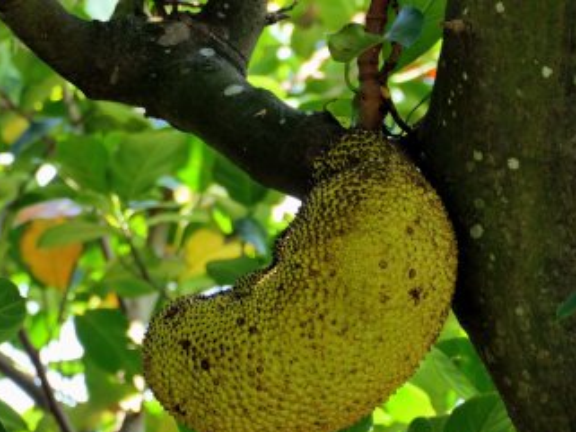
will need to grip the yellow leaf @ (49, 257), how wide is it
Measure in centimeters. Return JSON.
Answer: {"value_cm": 7.7}
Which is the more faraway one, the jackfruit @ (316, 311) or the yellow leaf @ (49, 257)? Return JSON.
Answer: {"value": "yellow leaf"}
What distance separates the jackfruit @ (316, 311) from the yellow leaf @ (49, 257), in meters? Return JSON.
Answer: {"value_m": 1.170}
